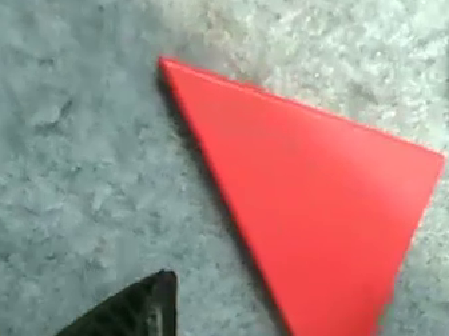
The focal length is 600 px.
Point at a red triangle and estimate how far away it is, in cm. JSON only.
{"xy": [328, 195], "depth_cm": 13.9}
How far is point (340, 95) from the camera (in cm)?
14.1
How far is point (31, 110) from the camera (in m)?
0.136
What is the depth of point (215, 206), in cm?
14.5
